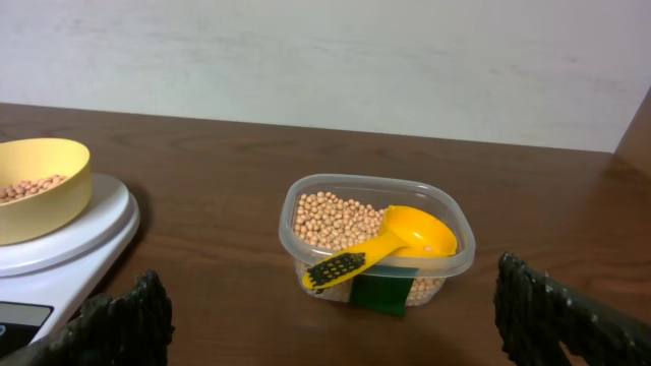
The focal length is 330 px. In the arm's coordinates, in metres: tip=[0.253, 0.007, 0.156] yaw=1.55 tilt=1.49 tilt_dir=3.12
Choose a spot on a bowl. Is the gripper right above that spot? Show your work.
Bowl: at (35, 158)
Spot straight below the gripper: below the picture
Offset right in the picture ≈ -0.278 m
Offset up in the picture ≈ 0.223 m
Picture right, in the arm's axes = (cos(yaw), sin(yaw)) = (cos(1.55), sin(1.55)) = (0.021, 1.000)
Picture up, in the arm's axes = (-sin(yaw), cos(yaw)) = (-1.000, 0.021)
Move = offset right × picture right + offset up × picture up = -0.278 × (0.021, 1.000) + 0.223 × (-1.000, 0.021) = (-0.229, -0.273) m
New position = tip + move = (0.253, 0.007) + (-0.229, -0.273) = (0.024, -0.266) m
Length of the move = √((-0.229)² + (-0.273)²) = 0.356 m
Lined up (within 0.02 m)? 0.356 ≥ 0.02, so no
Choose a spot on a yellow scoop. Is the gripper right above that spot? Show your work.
Yellow scoop: at (414, 233)
Spot straight below the gripper: below the picture
Offset right in the picture ≈ 0.090 m
Offset up in the picture ≈ 0.171 m
Picture right, in the arm's axes = (cos(yaw), sin(yaw)) = (cos(1.55), sin(1.55)) = (0.021, 1.000)
Picture up, in the arm's axes = (-sin(yaw), cos(yaw)) = (-1.000, 0.021)
Move = offset right × picture right + offset up × picture up = 0.090 × (0.021, 1.000) + 0.171 × (-1.000, 0.021) = (-0.169, 0.094) m
New position = tip + move = (0.253, 0.007) + (-0.169, 0.094) = (0.084, 0.101) m
Length of the move = √((-0.169)² + 0.094²) = 0.193 m
Lined up (within 0.02 m)? 0.193 ≥ 0.02, so no
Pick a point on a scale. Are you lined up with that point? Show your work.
Scale: at (55, 265)
Spot straight below the gripper: below the picture
Offset right in the picture ≈ -0.212 m
Offset up in the picture ≈ 0.135 m
Picture right, in the arm's axes = (cos(yaw), sin(yaw)) = (cos(1.55), sin(1.55)) = (0.021, 1.000)
Picture up, in the arm's axes = (-sin(yaw), cos(yaw)) = (-1.000, 0.021)
Move = offset right × picture right + offset up × picture up = -0.212 × (0.021, 1.000) + 0.135 × (-1.000, 0.021) = (-0.139, -0.209) m
New position = tip + move = (0.253, 0.007) + (-0.139, -0.209) = (0.114, -0.202) m
Length of the move = √((-0.139)² + (-0.209)²) = 0.251 m
Lined up (within 0.02 m)? 0.251 ≥ 0.02, so no
